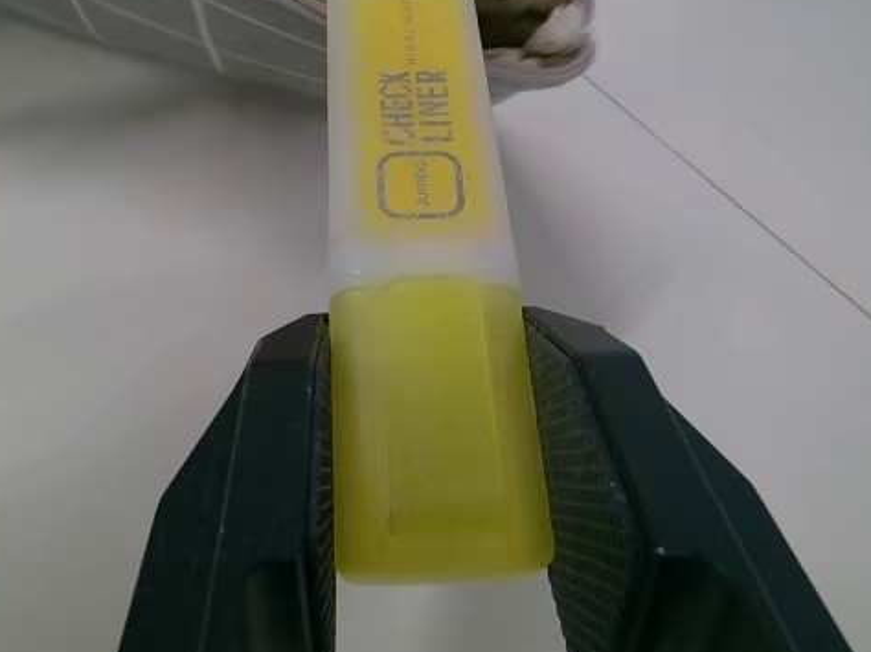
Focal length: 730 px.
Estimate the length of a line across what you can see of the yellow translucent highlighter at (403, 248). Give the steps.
Physical size ≈ 2.4 cm
Edge pixels: (331, 251), (511, 244)
Size in pixels = √((511 − 331)² + (251 − 244)²) = 180 px
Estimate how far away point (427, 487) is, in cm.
8.1
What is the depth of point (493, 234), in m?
0.097
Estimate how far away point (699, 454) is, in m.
0.064
